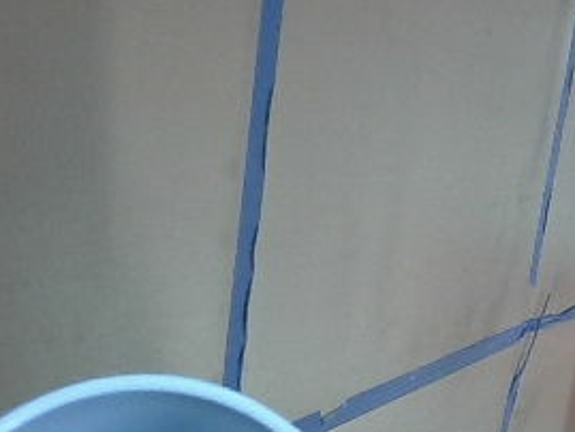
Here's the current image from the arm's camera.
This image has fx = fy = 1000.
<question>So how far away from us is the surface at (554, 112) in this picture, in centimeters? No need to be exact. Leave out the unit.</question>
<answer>47</answer>
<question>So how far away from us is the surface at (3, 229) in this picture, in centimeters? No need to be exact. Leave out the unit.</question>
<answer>22</answer>
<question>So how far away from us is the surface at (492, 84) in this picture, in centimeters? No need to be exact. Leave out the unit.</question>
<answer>41</answer>
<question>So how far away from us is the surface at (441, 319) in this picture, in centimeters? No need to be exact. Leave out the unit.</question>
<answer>41</answer>
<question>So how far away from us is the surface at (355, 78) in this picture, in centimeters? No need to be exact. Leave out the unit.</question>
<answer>32</answer>
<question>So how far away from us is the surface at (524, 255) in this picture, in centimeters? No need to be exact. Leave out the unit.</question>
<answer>48</answer>
